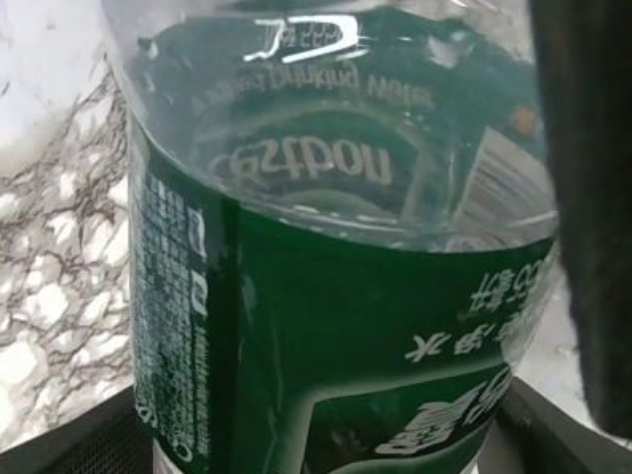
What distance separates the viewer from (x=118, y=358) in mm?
388

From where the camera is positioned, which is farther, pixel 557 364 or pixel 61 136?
pixel 61 136

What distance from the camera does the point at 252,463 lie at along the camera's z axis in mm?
91

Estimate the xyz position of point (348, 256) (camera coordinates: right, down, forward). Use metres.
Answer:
(0.003, 0.002, 0.071)

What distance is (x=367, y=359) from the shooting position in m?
0.076

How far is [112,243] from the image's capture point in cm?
39.3

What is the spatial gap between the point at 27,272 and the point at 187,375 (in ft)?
1.168

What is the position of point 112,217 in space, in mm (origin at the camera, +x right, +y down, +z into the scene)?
(-112, -10, 394)

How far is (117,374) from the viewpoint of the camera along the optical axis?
1.274 ft

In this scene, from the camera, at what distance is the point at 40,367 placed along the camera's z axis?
40.7 cm

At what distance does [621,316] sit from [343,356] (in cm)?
4.0

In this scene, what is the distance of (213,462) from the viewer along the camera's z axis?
0.097 metres

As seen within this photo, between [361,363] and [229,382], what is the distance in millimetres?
18

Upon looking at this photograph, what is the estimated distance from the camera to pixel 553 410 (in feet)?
0.364

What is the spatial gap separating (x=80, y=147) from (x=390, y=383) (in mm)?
361

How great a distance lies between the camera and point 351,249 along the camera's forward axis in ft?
0.231

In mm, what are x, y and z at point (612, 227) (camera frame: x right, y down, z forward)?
(17, -1, 38)

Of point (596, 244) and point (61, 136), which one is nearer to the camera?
point (596, 244)

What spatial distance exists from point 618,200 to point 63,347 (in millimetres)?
405

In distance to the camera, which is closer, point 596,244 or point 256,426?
point 596,244

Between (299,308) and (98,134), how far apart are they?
352mm

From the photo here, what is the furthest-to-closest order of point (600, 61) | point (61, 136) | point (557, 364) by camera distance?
point (61, 136) → point (557, 364) → point (600, 61)

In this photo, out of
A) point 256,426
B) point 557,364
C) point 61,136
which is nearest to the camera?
point 256,426
